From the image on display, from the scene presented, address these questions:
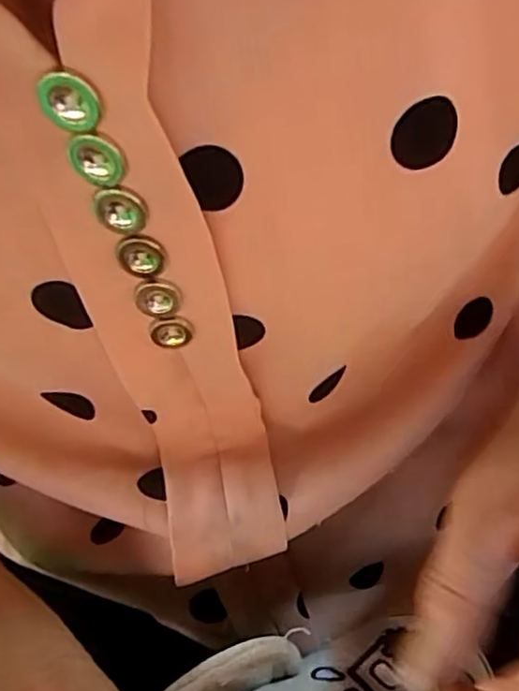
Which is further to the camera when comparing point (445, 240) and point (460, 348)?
point (460, 348)

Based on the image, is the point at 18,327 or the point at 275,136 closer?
the point at 275,136

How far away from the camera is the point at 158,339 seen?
0.661 ft

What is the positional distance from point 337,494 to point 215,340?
0.072 m

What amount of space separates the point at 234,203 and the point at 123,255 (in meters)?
0.031

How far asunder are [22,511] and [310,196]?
202mm

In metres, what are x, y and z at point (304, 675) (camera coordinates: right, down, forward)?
(0.015, 0.119, 0.219)

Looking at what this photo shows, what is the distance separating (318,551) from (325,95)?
0.594ft

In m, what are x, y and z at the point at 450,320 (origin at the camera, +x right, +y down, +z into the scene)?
(0.074, -0.009, 0.251)

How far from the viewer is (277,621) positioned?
0.277 meters

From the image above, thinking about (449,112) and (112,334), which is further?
(112,334)

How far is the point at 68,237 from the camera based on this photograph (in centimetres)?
17.9

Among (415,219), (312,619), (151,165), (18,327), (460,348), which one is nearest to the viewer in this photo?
(151,165)

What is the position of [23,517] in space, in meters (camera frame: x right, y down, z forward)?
(-0.102, 0.077, 0.294)

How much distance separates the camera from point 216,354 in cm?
20.7

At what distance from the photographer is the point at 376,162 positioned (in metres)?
0.170

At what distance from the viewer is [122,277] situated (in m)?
0.186

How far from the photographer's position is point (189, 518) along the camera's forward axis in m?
0.223

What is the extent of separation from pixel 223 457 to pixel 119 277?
0.271ft

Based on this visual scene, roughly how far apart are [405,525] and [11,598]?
0.154 meters

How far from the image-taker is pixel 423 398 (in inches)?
9.36

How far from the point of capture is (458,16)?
0.511ft

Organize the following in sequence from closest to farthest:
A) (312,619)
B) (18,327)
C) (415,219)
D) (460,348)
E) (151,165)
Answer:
1. (151,165)
2. (415,219)
3. (18,327)
4. (460,348)
5. (312,619)
